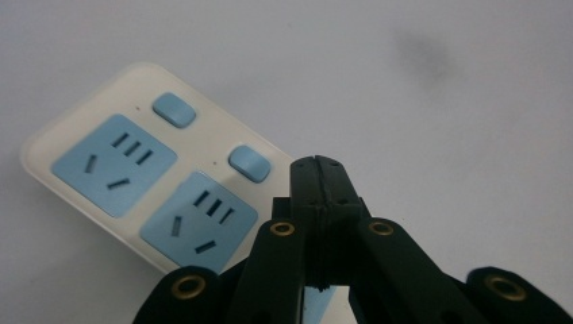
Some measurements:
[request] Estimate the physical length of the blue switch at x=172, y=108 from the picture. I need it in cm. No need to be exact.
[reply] Estimated 2 centimeters.
